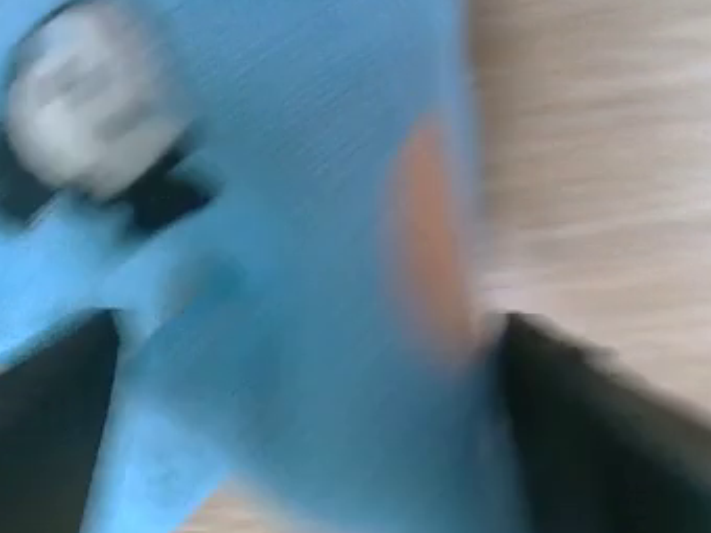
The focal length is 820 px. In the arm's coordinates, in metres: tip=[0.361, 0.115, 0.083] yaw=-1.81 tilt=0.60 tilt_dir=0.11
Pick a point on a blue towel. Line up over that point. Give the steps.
Blue towel: pixel (147, 78)
Going straight down, the gripper lands at: (370, 219)
Gap right in the picture: about -0.037 m
Gap up in the picture: about 0.041 m
Picture right, in the arm's axes = (cos(yaw), sin(yaw)) = (cos(-1.81), sin(-1.81)) = (-0.237, -0.972)
Picture up, in the arm's axes = (-sin(yaw), cos(yaw)) = (0.972, -0.237)
Move = gap right * picture right + gap up * picture up = -0.037 * (-0.237, -0.972) + 0.041 * (0.972, -0.237) = (0.049, 0.026) m
Goal = tip + move = (0.361, 0.115) + (0.049, 0.026) = (0.410, 0.141) m
Length of the move = sqrt(0.049^2 + 0.026^2) = 0.055 m
Lined up to begin with (within 0.02 m)? 0.055 >= 0.02, so no
